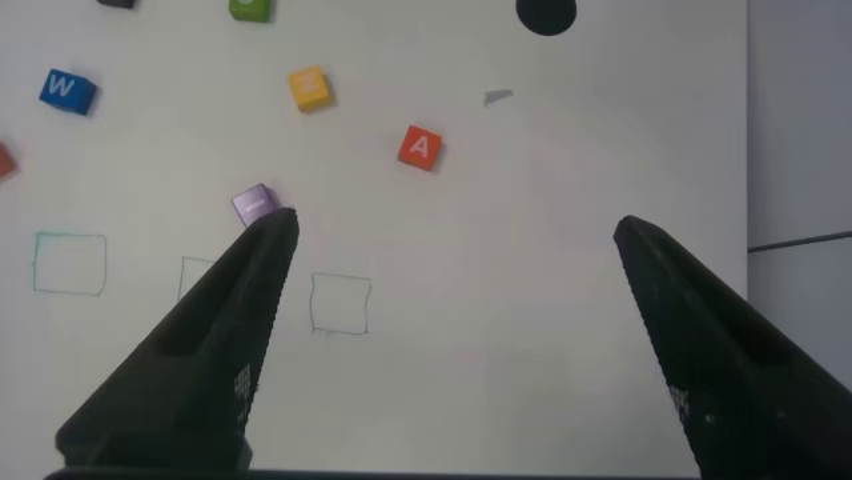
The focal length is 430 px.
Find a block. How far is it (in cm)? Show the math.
Location: (69, 91)
Edges: (62, 108), (75, 74)
Apparent span = √((75 − 62)² + (108 − 74)²) = 36 px
True span ≈ 3.1 cm
Distance = focal length × true span / apparent span = 430 × 3.1 / 36 = 37.0 cm
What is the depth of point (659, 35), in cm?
41.5
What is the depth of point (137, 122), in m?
0.377
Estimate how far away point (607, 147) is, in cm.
39.8
